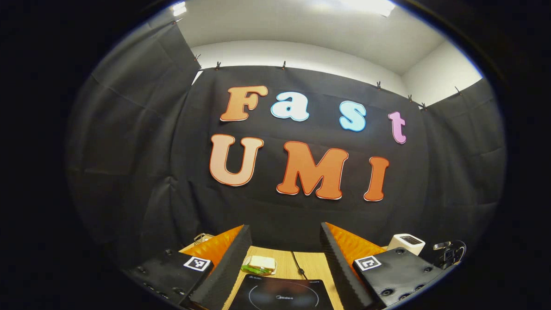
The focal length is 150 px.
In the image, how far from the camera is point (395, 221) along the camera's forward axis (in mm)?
568

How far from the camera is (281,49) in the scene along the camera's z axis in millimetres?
2009

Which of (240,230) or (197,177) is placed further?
(197,177)

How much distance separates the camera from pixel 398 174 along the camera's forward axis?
65.7 cm

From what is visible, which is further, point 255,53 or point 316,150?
point 255,53

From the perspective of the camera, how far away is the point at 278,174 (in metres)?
0.762

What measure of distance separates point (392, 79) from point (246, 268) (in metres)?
3.162

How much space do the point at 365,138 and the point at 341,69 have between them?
68.26 inches

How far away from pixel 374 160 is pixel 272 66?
3.628 ft

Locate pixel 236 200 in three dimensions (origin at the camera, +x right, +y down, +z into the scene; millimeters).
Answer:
(-215, 279, 754)

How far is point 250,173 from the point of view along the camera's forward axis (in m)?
0.778

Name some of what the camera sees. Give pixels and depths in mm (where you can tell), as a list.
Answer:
- cooktop (282, 298)
- sandwich (260, 264): 436 mm

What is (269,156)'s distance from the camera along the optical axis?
792 millimetres

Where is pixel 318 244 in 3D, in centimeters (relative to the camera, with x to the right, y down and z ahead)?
(22.8, 55.3, 64.3)

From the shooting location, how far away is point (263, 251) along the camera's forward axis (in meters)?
0.606

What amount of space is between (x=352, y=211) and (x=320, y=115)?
65.5cm

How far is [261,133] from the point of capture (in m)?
0.833

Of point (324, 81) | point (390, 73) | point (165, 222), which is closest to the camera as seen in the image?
point (165, 222)
